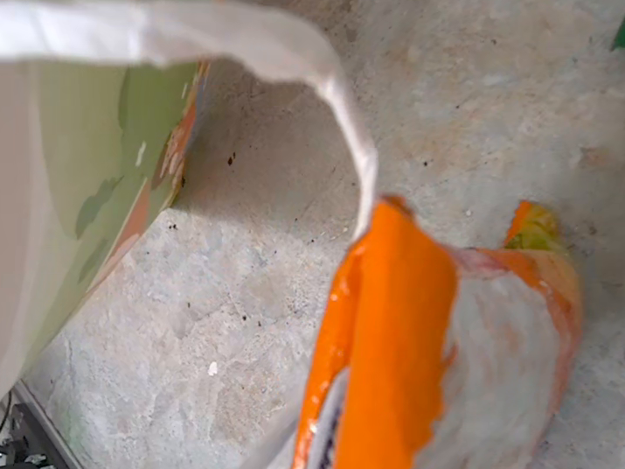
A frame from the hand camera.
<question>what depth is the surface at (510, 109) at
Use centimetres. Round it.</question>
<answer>It's 20 cm away.</answer>
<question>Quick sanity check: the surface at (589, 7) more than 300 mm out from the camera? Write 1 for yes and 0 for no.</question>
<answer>0</answer>
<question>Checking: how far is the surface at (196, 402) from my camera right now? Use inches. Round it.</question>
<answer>It's roughly 12 in from the lens.</answer>
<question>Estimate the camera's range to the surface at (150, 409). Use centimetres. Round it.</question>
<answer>About 35 cm from the camera.</answer>
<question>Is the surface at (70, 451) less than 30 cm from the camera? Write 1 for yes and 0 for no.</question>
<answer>0</answer>
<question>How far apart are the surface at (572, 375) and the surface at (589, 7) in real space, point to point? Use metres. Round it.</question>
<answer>It comes to 0.10 m.</answer>
